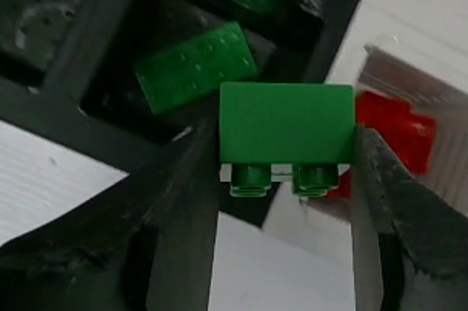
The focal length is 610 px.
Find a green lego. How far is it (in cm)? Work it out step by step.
Position in the image: (176, 76)
Opposite edges: (141, 90), (246, 46)
Apparent size = √((246 - 141)² + (90 - 46)²) = 114 px
Physical size ≈ 6.3 cm
Depth = focal length · physical size / apparent size = 610 · 6.3 / 114 = 33.7 cm
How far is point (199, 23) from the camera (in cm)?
35.3
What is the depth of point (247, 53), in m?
0.344
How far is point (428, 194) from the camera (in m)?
0.097
